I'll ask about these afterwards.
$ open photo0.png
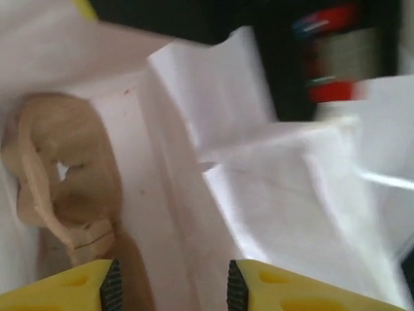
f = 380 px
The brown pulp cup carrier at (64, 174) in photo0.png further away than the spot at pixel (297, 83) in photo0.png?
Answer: Yes.
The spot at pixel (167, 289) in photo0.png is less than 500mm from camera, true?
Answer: Yes.
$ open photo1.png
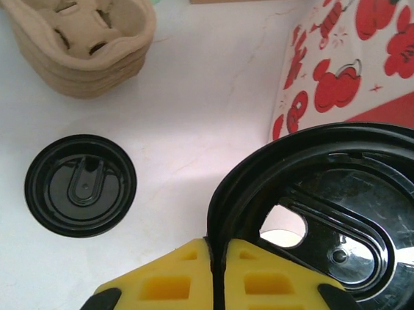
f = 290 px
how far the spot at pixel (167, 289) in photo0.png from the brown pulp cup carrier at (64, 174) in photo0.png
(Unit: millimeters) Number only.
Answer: 138
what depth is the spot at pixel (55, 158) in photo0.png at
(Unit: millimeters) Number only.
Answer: 320
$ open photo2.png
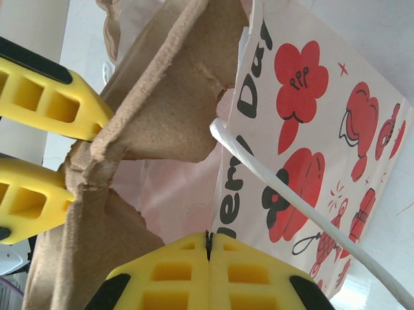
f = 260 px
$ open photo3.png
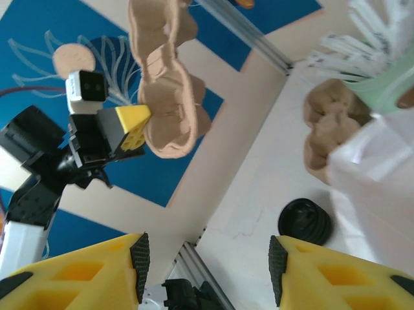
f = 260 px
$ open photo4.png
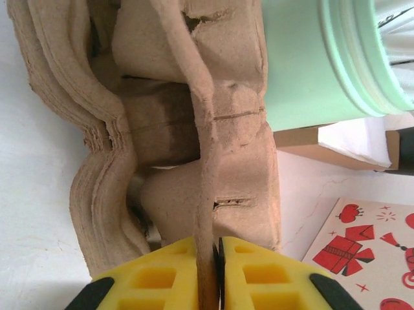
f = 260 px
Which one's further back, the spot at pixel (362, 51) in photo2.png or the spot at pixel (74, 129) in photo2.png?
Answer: spot at pixel (362, 51) in photo2.png
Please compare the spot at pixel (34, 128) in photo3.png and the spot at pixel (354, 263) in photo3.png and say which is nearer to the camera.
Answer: spot at pixel (354, 263) in photo3.png
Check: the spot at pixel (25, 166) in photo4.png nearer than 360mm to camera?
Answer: Yes.
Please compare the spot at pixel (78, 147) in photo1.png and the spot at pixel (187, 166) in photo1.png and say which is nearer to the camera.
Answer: spot at pixel (78, 147) in photo1.png
